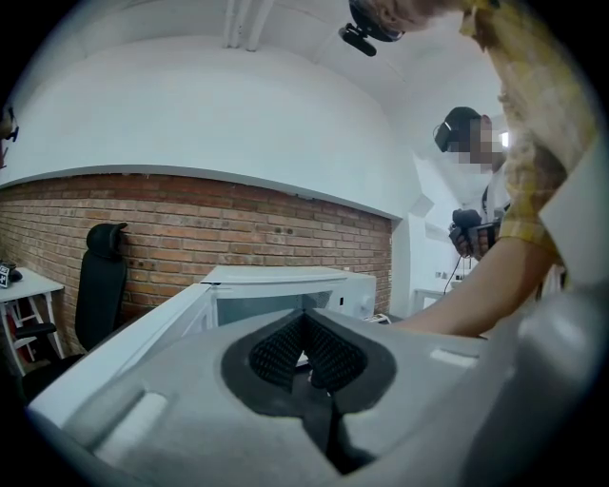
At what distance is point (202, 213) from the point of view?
64.9cm

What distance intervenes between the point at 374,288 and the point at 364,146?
1.195 m

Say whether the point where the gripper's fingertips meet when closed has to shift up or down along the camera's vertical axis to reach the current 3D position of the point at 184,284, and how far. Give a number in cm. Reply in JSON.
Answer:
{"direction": "down", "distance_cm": 16.0}

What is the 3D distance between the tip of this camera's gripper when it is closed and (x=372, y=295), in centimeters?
36.3

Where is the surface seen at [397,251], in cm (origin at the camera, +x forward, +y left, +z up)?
(124.5, -89.7, -8.7)

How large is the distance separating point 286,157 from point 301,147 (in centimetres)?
12.9

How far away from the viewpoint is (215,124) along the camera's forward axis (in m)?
0.560

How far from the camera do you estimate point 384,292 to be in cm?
122.0

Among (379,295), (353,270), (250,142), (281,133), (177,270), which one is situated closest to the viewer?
(177,270)

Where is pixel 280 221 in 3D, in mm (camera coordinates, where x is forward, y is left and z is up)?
(833, 141, 127)

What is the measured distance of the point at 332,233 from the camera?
0.992 meters

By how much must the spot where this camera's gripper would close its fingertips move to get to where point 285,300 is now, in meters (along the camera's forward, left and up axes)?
(0.466, 0.084, -0.188)

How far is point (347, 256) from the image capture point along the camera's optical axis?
1038 mm

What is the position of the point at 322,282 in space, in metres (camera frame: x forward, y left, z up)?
(0.358, -0.046, -0.103)

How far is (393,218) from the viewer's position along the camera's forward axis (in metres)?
1.200

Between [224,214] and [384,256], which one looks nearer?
[224,214]

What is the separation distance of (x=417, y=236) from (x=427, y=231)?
0.341 metres

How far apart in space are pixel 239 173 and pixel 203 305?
0.629m

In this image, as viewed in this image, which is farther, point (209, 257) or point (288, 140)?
point (288, 140)

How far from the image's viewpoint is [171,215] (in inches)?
22.75

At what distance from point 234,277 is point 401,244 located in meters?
1.413

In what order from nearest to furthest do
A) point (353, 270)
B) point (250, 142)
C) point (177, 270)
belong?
point (177, 270) → point (250, 142) → point (353, 270)

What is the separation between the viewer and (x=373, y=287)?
0.399 metres

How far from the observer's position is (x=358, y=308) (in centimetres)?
38.1

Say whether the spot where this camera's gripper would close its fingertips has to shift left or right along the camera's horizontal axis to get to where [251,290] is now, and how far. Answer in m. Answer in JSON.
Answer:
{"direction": "left", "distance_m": 0.116}

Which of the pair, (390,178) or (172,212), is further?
(390,178)

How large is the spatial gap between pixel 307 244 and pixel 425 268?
4.320 ft
